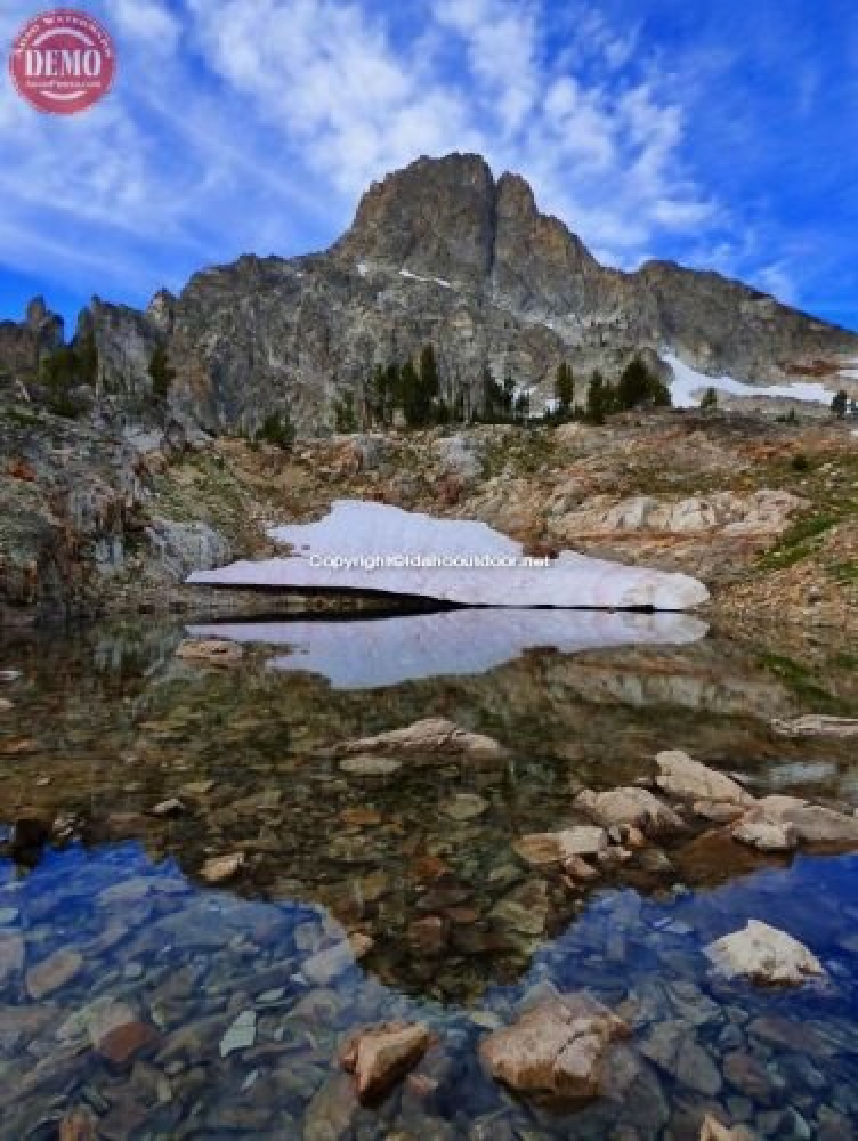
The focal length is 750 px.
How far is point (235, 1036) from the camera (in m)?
5.363
